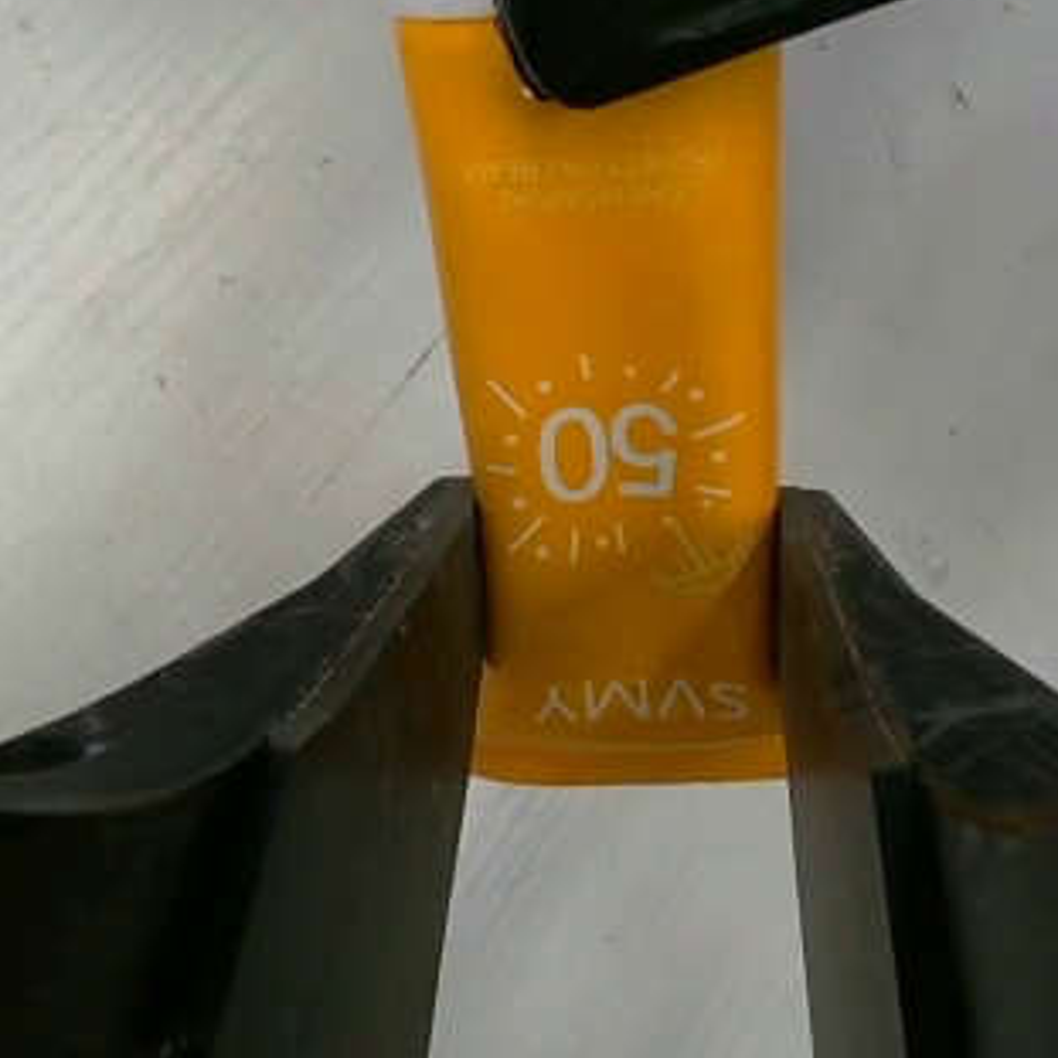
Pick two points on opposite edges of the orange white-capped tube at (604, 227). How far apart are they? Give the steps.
Physical size ≈ 3.2 cm
Edge pixels: (437, 246), (778, 208)
Apparent size = √((778 − 437)² + (246 − 208)²) = 343 px
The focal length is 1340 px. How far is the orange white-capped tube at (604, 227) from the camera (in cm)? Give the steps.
Distance = focal length × physical size / apparent size = 1340 × 3.2 / 343 = 12.5 cm
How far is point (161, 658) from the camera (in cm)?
20.2
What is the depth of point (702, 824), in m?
0.233
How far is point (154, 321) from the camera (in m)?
0.208
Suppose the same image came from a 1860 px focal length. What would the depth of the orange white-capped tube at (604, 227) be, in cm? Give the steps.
Distance = focal length × physical size / apparent size = 1860 × 3.2 / 343 = 17.4 cm
